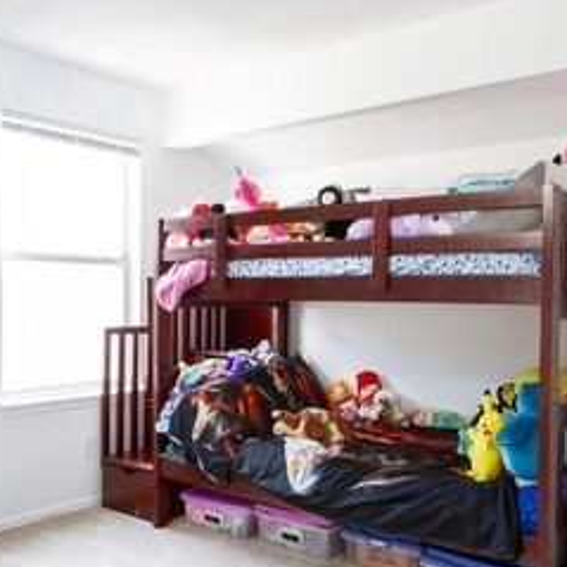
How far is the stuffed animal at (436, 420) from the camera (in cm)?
353.7
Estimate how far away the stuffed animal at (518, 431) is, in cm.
251.2
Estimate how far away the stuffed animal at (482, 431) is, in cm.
265.2
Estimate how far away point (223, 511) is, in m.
3.482
